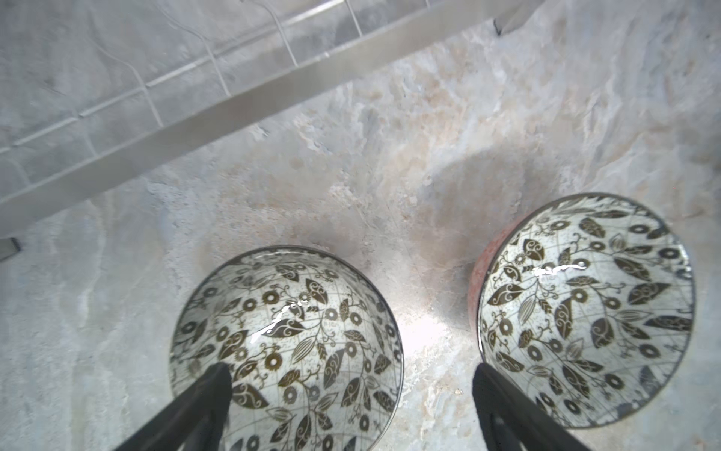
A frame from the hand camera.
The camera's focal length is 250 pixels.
Measure the straight-line distance from the black-white leafy bowl located at (284, 331) to the surface at (61, 244).
[a] 6.0 cm
[b] 3.6 cm
[c] 16.6 cm
[d] 10.0 cm
c
The black-white leafy bowl located at (284, 331) is how far from the camera?
[a] 37.9 cm
[b] 80.6 cm
[c] 17.8 cm
[d] 171.3 cm
c
Give an estimate of the distance between the surface at (429, 383) and the surface at (487, 212).
[a] 19.1 cm
[b] 5.8 cm
[c] 8.6 cm
[d] 12.8 cm
d
need distance the surface at (320, 194) to the surface at (434, 98)
[a] 10.2 cm
[b] 7.2 cm
[c] 14.5 cm
[d] 20.7 cm
a
Distance from the surface at (148, 391) to the surface at (344, 347)?
[a] 6.8 cm
[b] 14.9 cm
[c] 4.6 cm
[d] 10.0 cm
b
